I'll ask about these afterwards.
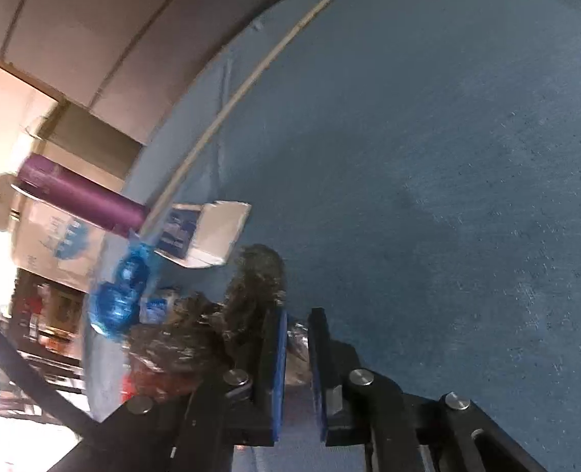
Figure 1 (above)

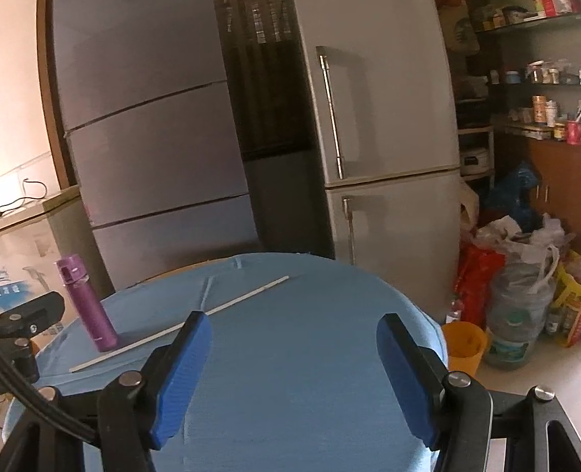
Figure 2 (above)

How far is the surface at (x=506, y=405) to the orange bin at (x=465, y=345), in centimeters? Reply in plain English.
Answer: The surface at (x=506, y=405) and the orange bin at (x=465, y=345) sit about 114.5 centimetres from each other.
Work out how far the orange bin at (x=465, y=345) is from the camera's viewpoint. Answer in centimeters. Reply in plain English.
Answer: The orange bin at (x=465, y=345) lies at roughly 98.3 centimetres from the camera.
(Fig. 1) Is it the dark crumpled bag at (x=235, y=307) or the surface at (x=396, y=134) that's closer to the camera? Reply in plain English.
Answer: Between the surface at (x=396, y=134) and the dark crumpled bag at (x=235, y=307), the nearer to the camera turns out to be the dark crumpled bag at (x=235, y=307).
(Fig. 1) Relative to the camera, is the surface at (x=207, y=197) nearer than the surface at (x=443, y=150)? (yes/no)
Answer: no
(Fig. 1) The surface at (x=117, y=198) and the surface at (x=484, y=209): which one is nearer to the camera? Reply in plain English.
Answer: Of the two, the surface at (x=117, y=198) and the surface at (x=484, y=209), the one nearest the camera is the surface at (x=484, y=209).
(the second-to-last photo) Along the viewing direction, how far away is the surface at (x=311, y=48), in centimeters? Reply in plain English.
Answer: The image puts the surface at (x=311, y=48) at a depth of 34.7 centimetres.
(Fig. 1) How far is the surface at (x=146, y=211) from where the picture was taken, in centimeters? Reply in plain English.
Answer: The camera is separated from the surface at (x=146, y=211) by 48.0 centimetres.
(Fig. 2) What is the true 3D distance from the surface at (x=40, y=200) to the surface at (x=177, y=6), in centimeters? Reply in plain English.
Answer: The surface at (x=177, y=6) lies at a distance from the surface at (x=40, y=200) of about 141.5 centimetres.
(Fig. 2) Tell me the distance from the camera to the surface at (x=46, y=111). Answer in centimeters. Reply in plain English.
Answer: Looking through the camera, the surface at (x=46, y=111) is about 131.7 centimetres away.
